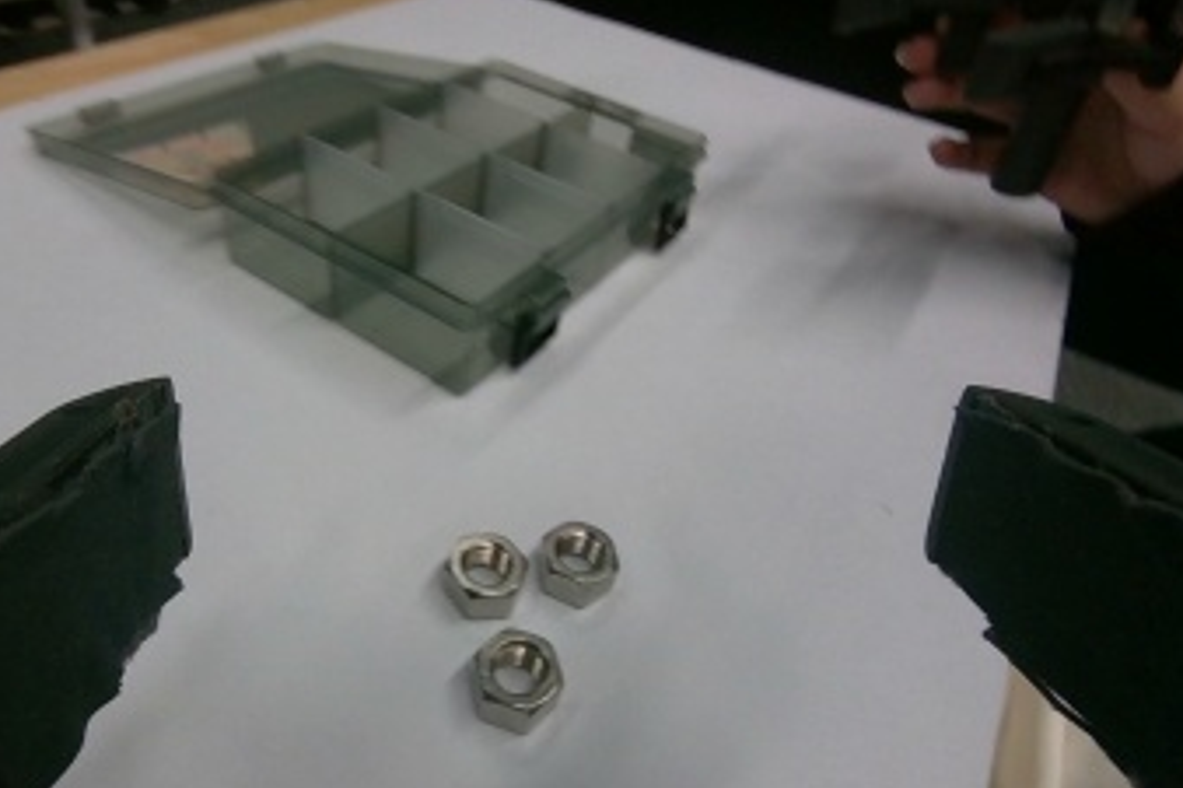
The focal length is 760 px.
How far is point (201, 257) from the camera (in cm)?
32.3
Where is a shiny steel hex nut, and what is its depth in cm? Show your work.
Pixel: (484, 569)
Endpoints: (466, 617), (498, 536)
Size in the image = sqrt((498 - 466)^2 + (617 - 536)^2) = 87 px
Actual size: about 2.4 cm
Distance from the camera = focal length * actual size / size in the image = 760 * 2.4 / 87 = 21.0 cm
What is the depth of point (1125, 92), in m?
0.320
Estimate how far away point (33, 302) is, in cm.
29.0
